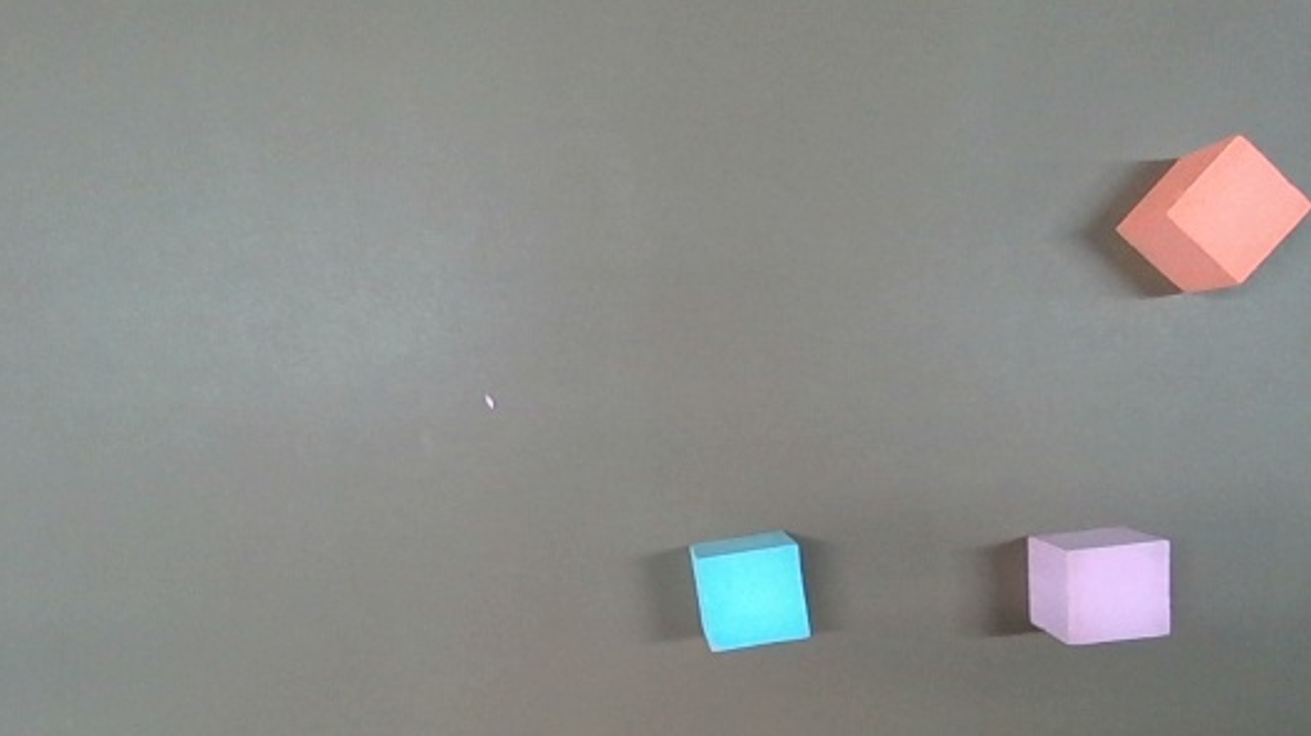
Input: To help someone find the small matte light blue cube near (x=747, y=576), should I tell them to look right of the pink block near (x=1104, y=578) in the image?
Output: no
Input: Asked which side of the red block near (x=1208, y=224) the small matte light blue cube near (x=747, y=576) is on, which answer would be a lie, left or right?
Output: right
